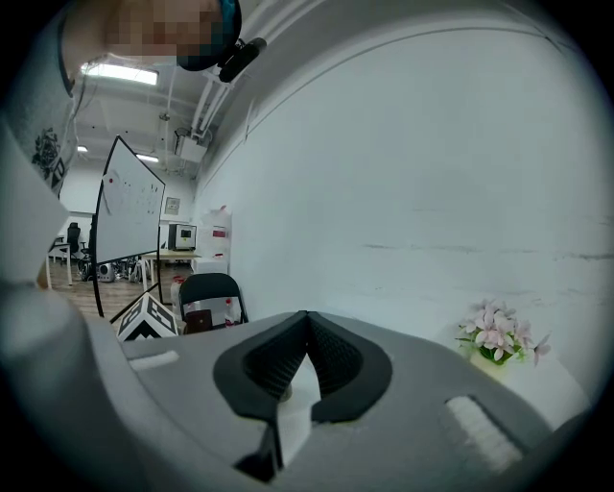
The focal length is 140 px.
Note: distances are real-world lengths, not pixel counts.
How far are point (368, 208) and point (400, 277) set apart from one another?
0.783ft

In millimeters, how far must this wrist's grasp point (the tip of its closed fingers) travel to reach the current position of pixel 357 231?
422

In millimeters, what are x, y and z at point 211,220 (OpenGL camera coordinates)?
(-853, 202, -1150)

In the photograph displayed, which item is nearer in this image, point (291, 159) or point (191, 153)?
point (291, 159)

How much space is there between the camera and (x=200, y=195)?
2.848 metres

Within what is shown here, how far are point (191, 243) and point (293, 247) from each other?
8.140 feet

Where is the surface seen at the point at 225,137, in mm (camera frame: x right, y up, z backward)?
(-1291, 1665, -1826)

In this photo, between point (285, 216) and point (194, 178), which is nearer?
point (285, 216)

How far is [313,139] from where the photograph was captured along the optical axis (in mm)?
628

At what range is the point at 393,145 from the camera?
0.390 metres

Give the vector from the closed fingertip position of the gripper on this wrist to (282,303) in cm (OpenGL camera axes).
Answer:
(-12.3, -25.7, -61.0)

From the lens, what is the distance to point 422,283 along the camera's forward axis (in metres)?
0.335

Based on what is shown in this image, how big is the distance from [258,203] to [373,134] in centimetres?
76.8

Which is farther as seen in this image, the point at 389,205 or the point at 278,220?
the point at 278,220

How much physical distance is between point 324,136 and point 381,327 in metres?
0.796

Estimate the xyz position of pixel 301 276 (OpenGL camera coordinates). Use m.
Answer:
(-0.026, -0.147, -0.636)

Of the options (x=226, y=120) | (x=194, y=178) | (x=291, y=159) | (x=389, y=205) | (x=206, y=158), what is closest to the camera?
(x=389, y=205)

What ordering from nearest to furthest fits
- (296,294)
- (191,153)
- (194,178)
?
(296,294), (191,153), (194,178)

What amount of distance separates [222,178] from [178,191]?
11.152 feet

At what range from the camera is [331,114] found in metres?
0.559

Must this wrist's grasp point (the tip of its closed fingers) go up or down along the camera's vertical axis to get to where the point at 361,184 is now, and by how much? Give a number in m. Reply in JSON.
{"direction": "up", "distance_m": 0.256}

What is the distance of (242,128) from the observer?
4.583 feet

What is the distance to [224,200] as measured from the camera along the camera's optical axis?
1.467 m

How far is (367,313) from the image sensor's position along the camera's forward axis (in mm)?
433

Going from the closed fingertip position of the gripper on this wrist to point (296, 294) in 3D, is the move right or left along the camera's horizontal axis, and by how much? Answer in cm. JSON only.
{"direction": "left", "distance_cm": 4.2}

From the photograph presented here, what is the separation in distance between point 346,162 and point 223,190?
1574mm

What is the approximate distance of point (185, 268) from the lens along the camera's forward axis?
337.8 cm
